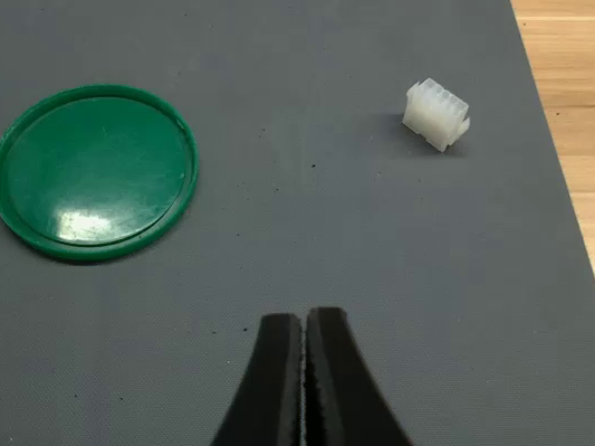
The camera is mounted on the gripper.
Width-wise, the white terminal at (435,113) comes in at 1.2 inches.
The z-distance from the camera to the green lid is 11.5 inches.
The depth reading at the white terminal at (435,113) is 11.7 inches.
